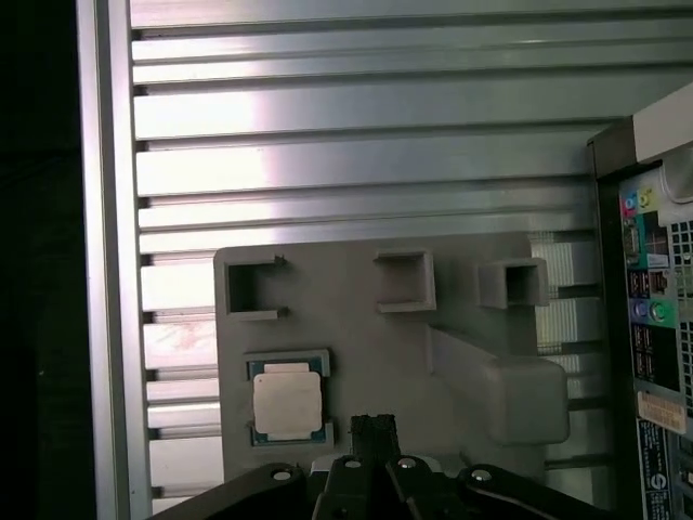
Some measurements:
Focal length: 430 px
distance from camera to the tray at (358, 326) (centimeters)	28.9
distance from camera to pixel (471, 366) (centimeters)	18.8
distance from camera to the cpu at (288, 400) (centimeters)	27.1
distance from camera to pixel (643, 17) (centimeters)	30.5
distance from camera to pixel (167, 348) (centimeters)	29.2
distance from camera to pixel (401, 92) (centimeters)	30.1
